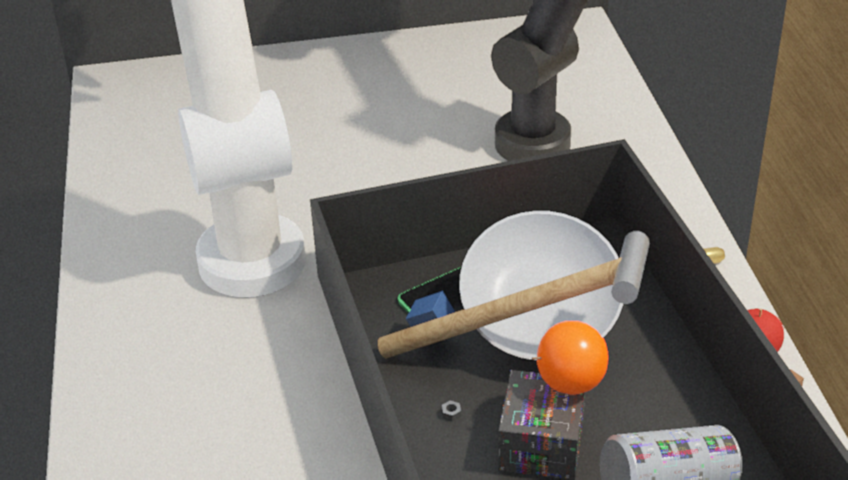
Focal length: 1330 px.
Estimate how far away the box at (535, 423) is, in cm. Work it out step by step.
Physical span ≈ 8.2 cm
Endpoints: (501, 419), (581, 430)
Apparent span = sqrt((581 - 501)^2 + (430 - 419)^2) = 81 px
Distance = focal length * physical span / apparent span = 1330 * 8.2 / 81 = 134.6 cm
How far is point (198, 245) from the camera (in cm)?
164.5
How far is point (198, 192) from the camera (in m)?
1.531
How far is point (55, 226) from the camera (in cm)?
315.9
